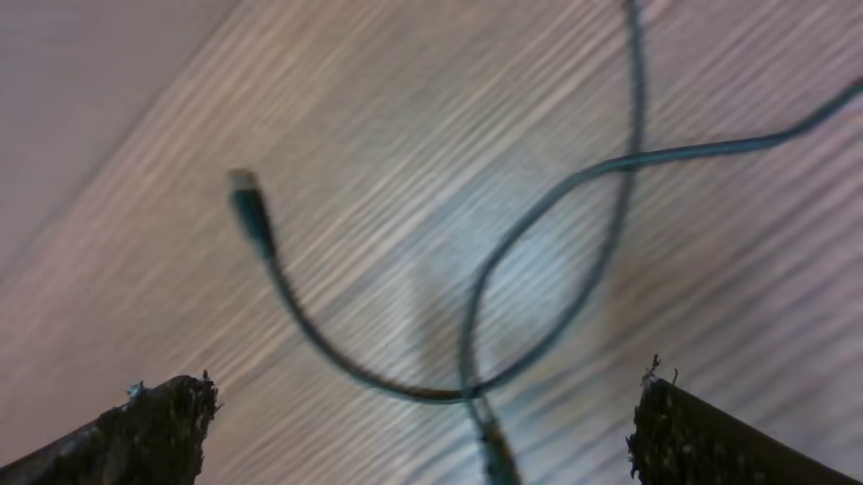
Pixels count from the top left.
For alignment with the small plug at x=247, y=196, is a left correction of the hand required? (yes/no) yes
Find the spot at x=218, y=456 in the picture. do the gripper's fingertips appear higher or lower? higher
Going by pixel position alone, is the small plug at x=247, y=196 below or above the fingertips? above
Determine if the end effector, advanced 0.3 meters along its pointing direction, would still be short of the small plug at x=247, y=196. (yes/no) no
